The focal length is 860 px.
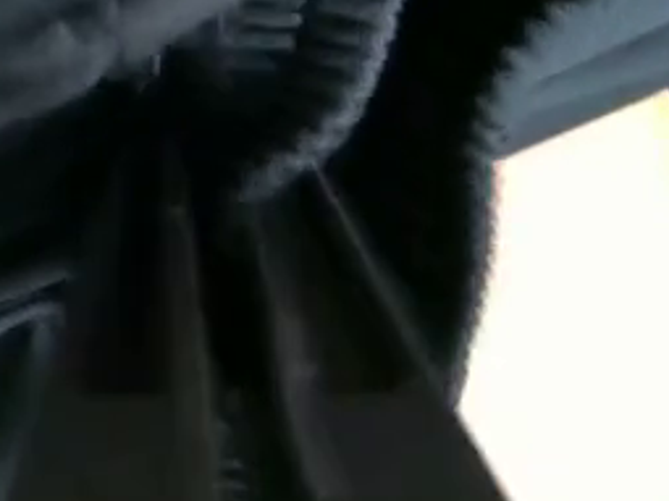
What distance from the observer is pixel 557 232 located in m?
1.463

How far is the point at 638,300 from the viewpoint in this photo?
1.502 meters

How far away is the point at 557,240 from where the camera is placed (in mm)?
1462

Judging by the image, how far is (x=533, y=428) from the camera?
1426mm

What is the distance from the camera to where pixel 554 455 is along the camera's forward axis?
143.5 centimetres

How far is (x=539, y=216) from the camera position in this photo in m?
1.453
